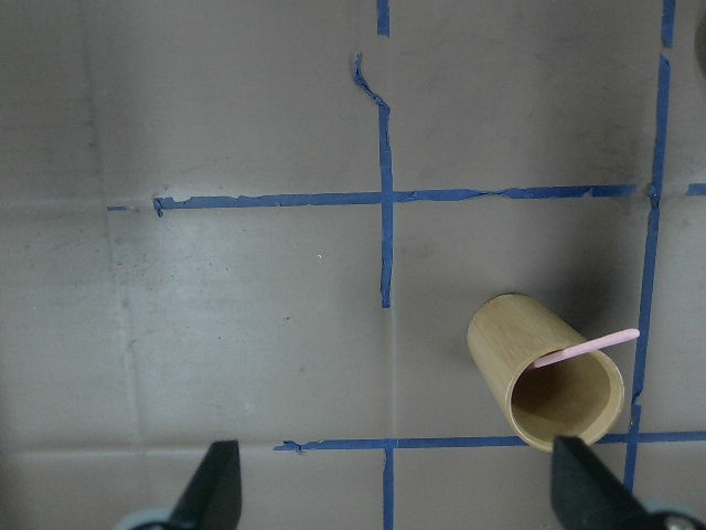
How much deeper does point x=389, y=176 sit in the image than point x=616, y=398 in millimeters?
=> 93 mm.
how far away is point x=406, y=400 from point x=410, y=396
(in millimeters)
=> 5 mm.
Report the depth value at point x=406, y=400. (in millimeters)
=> 487 mm.
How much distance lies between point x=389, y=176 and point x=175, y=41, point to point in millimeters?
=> 211 mm.
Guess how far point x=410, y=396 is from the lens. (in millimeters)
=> 486 mm.
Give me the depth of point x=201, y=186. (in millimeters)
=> 448 mm.
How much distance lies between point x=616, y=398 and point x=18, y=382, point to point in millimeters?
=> 524 mm.
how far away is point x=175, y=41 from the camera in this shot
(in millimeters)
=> 425 mm.
